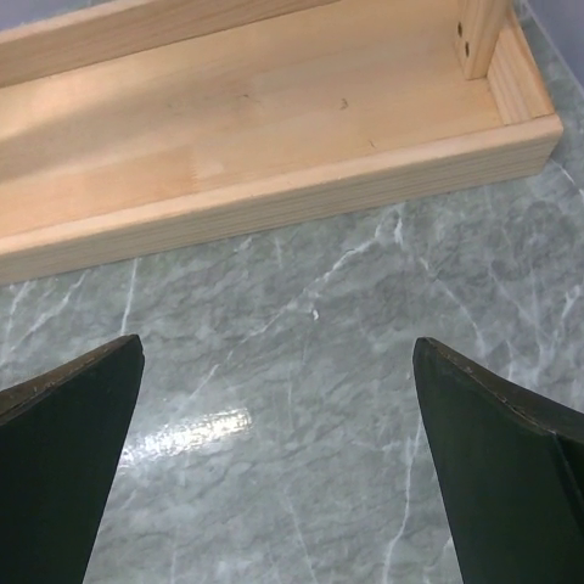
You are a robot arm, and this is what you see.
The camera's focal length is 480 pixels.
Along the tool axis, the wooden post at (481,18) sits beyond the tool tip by 0.297m.
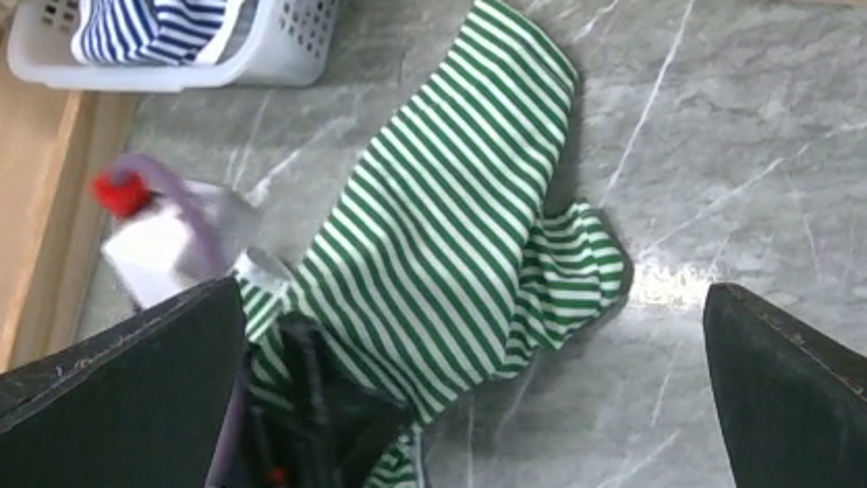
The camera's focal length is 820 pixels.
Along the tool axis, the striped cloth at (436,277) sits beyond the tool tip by 0.179m.
